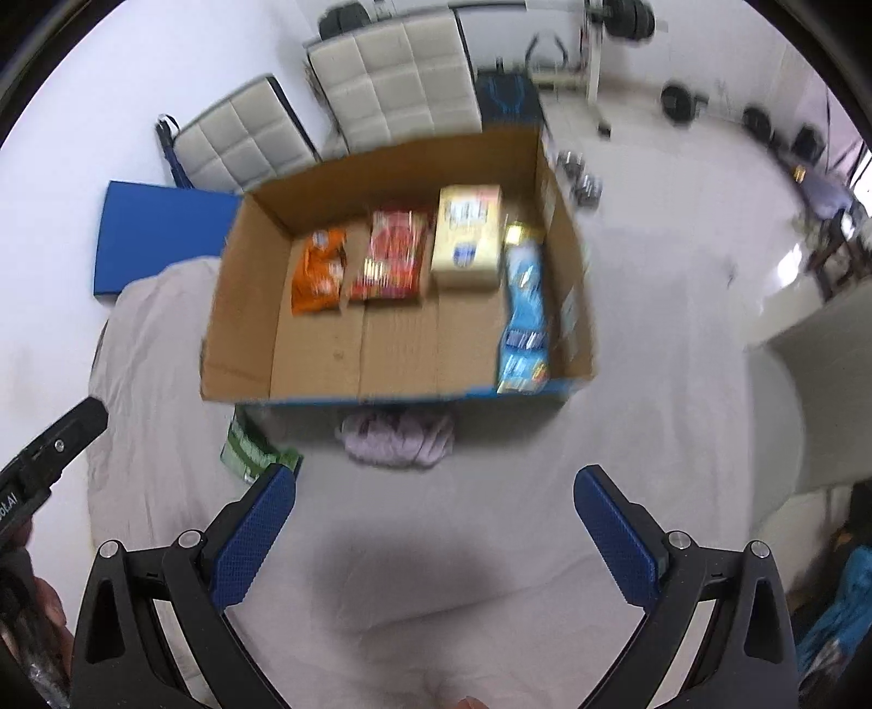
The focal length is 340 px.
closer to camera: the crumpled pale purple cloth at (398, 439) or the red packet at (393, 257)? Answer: The crumpled pale purple cloth.
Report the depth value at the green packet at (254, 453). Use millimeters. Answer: Roughly 312 mm.
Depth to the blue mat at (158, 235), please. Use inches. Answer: Roughly 22.6 in.
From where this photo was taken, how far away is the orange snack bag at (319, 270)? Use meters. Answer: Roughly 0.348 m.
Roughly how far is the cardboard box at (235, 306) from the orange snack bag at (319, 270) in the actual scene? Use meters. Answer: Roughly 0.102 m.
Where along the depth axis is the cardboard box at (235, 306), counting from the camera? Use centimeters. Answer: Roughly 30.7 cm.
